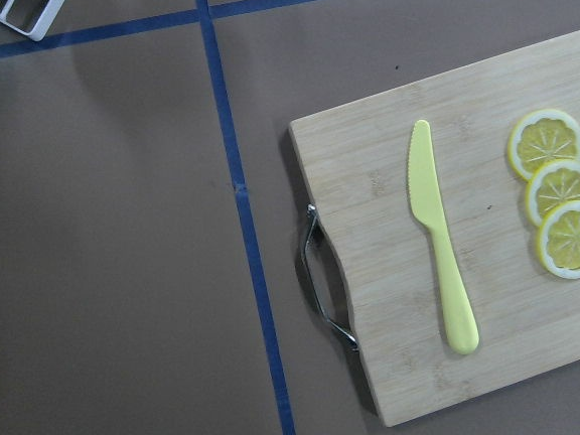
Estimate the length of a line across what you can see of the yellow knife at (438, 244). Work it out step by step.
Actual span ≈ 16.9 cm
Edge pixels: (412, 132), (464, 353)
Apparent span = √((464 - 412)² + (353 - 132)²) = 227 px
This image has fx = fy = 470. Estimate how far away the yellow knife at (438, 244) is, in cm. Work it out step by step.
Depth = focal length × actual span / apparent span = 470 × 16.9 / 227 = 35.0 cm
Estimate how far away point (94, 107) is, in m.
0.35
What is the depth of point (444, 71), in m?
0.36
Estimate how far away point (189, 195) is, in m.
0.35
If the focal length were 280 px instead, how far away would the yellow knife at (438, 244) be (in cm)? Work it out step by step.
Depth = focal length × actual span / apparent span = 280 × 16.9 / 227 = 20.8 cm
